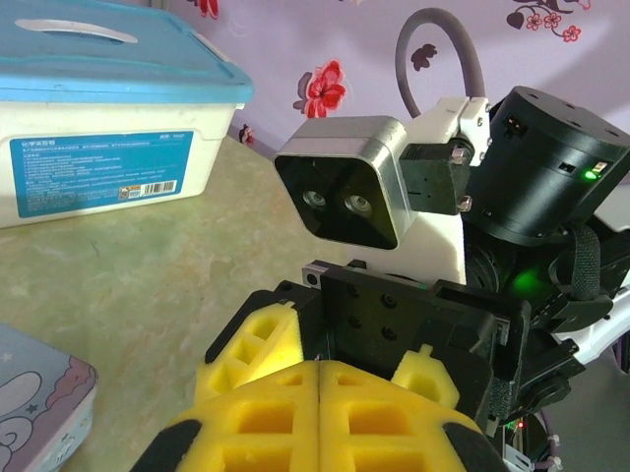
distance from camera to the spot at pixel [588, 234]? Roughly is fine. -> 20 centimetres
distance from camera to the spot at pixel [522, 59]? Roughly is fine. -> 56 centimetres
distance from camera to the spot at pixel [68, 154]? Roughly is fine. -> 39 centimetres
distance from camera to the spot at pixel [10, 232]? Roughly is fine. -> 41 centimetres
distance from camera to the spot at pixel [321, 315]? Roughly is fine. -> 17 centimetres
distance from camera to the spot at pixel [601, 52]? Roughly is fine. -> 52 centimetres
